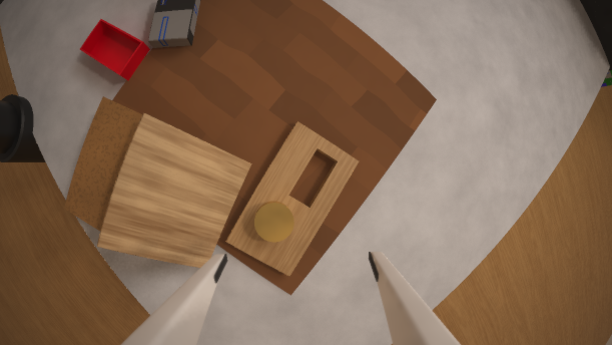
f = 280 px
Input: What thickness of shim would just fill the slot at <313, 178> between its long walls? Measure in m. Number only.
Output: 0.025
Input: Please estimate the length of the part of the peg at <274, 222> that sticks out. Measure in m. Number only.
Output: 0.016
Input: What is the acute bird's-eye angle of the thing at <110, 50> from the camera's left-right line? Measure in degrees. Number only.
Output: 33
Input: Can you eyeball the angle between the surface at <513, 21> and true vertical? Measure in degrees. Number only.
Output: 90
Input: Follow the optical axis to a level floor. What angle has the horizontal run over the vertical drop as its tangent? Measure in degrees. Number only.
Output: 9
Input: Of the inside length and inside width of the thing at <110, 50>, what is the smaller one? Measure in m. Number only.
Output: 0.039
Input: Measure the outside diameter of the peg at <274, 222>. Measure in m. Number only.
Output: 0.038
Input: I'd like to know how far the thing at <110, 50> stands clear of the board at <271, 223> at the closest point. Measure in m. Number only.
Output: 0.190
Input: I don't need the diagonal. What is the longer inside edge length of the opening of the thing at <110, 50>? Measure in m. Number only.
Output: 0.075
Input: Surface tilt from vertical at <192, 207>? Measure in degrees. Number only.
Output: 54
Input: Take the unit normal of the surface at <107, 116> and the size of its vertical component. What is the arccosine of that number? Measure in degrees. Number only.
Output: 0
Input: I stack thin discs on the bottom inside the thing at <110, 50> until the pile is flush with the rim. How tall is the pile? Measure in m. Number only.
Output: 0.020
